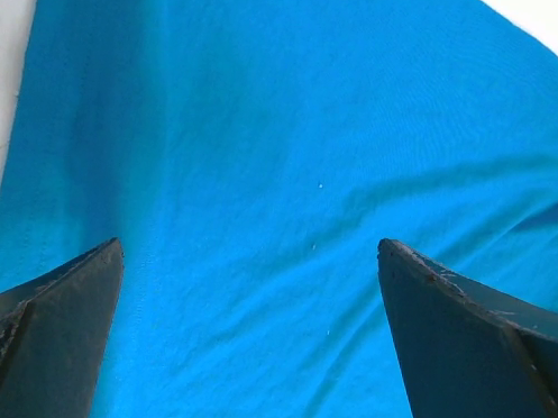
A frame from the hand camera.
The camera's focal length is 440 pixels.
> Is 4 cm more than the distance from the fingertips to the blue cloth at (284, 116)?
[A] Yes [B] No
B
